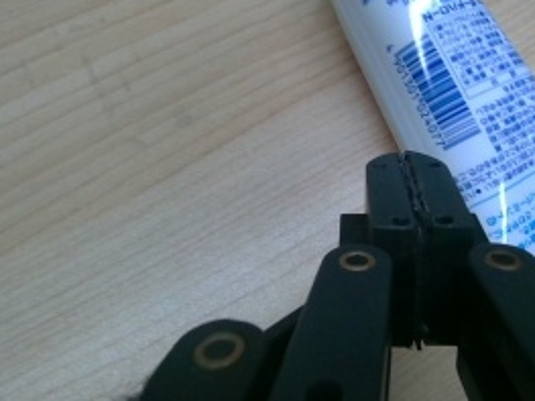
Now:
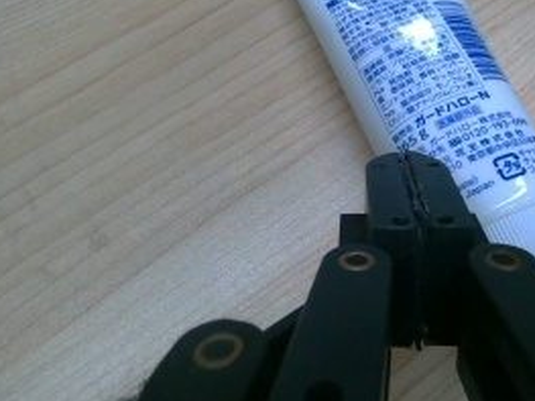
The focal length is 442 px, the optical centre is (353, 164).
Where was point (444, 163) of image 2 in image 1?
moved
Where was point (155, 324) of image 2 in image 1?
[232, 189]
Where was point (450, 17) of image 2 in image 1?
moved
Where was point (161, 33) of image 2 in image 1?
out of view
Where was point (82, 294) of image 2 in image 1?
[169, 160]
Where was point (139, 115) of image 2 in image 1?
[222, 23]
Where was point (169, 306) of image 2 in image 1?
[245, 176]
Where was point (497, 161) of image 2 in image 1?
moved
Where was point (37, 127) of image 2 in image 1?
[133, 26]
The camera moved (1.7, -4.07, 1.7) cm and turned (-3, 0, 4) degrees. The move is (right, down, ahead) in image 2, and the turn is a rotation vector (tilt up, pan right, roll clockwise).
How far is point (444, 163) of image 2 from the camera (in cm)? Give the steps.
Same point in image 1: it moved, so can't triangulate
Depth by eye ≈ 10.0 cm
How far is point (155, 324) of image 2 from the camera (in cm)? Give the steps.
Same point in image 1: (232, 189)
Lens distortion: small
Without the rotation = (232, 189) rotated by (3, 0, -4) degrees = (233, 174)
Parallax in y = 174 - 324 = -150 px
Pixels from centre = 174 - 164 = 10 px
Depth = (focal length × move down - pixels from centre × move ahead) / parallax = (442 × (-4.07) - 10 × 1.7) / (-150) = (-1798.94 - 17) / (-150) = -1815.94 / (-150) = 12.1 cm
